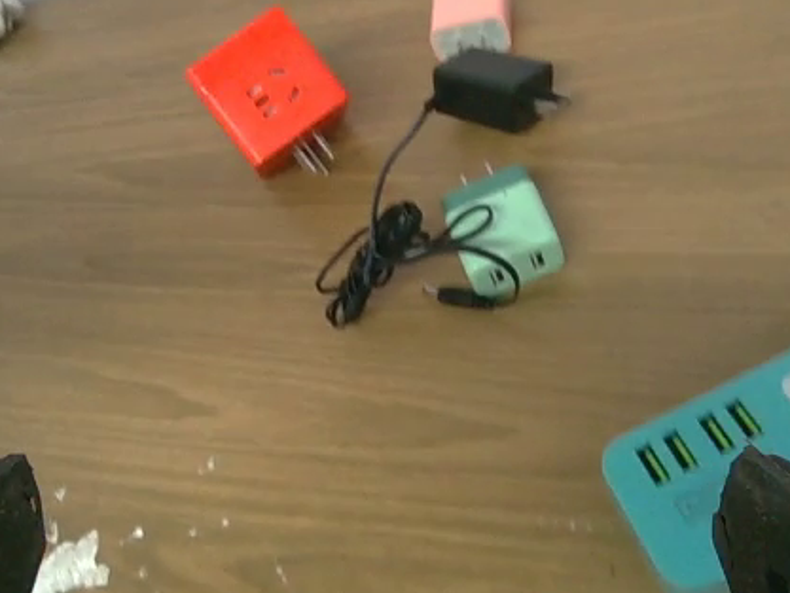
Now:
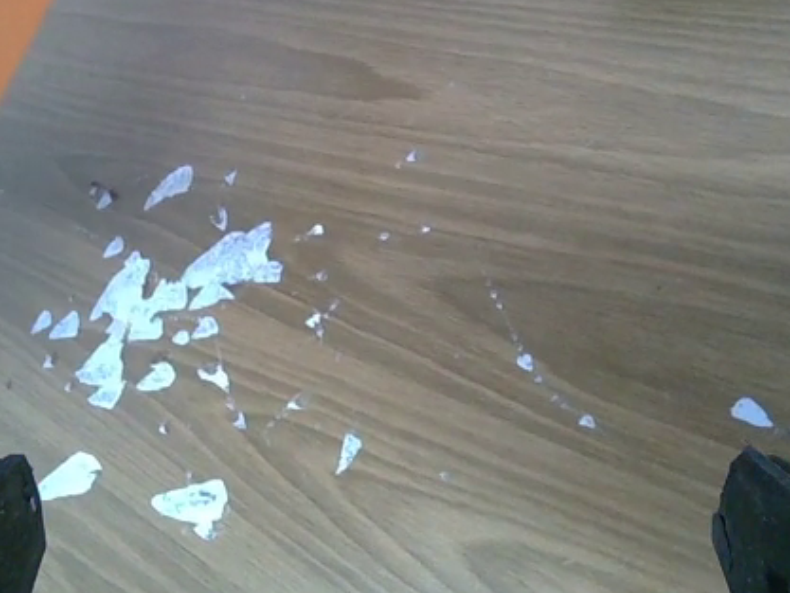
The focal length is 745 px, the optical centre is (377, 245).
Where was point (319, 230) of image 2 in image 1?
[139, 532]
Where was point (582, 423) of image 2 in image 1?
out of view
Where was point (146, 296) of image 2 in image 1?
out of view
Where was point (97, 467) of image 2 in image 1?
out of view
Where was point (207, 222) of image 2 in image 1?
hidden
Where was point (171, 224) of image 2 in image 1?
hidden
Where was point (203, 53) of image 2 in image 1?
[32, 384]
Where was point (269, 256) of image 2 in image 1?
[97, 561]
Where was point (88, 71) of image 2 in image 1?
out of view
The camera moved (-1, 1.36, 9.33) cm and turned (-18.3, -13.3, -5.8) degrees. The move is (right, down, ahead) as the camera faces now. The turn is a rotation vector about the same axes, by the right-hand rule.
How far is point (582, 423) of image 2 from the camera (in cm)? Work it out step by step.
Same point in image 1: out of view, so can't triangulate
Depth by eye ≈ 19.2 cm
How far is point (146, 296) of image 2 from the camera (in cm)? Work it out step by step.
Same point in image 1: out of view, so can't triangulate
Depth by eye ≈ 29.1 cm
